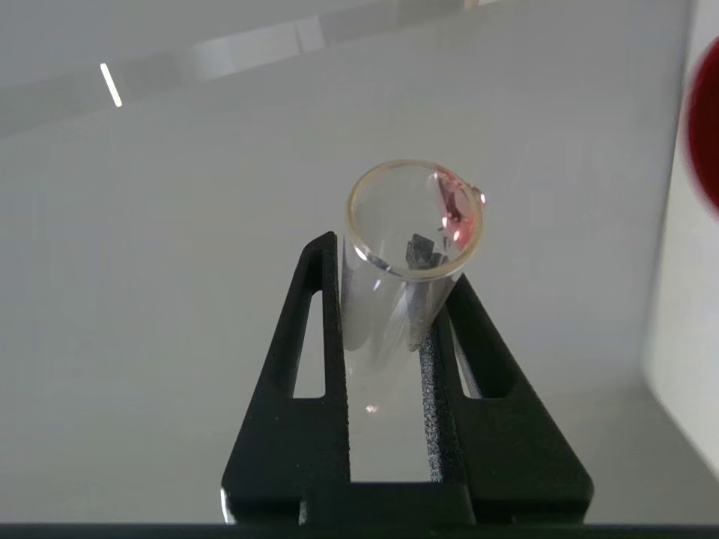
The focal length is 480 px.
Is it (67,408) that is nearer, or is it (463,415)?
(463,415)

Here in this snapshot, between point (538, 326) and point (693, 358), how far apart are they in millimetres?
123

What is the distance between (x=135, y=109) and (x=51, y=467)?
0.443 meters

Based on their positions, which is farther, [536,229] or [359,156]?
[536,229]

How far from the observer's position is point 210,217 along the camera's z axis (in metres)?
0.390

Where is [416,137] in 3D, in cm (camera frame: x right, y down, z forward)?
(4.3, -10.1, 36.9)

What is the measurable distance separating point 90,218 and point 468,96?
0.312 m

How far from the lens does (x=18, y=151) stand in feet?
1.145

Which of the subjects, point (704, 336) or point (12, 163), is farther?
point (704, 336)

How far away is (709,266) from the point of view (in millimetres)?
375

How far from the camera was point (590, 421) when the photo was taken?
555 mm

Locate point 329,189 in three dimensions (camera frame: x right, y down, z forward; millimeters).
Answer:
(-24, -64, 385)

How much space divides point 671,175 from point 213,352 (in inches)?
16.88

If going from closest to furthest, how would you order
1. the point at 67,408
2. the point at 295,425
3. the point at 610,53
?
the point at 295,425 < the point at 610,53 < the point at 67,408

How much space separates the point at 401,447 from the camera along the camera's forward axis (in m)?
0.547

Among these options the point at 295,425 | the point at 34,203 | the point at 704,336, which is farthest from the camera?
the point at 704,336

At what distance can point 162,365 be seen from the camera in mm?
470

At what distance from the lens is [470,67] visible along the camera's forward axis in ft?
1.134

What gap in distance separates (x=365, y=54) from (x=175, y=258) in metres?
0.227

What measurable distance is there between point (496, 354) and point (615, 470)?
62.7cm

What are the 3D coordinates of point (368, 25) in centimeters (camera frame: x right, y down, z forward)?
(0.6, -16.6, 32.6)

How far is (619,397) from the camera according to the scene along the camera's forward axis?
53.4 cm

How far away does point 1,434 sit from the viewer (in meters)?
0.502
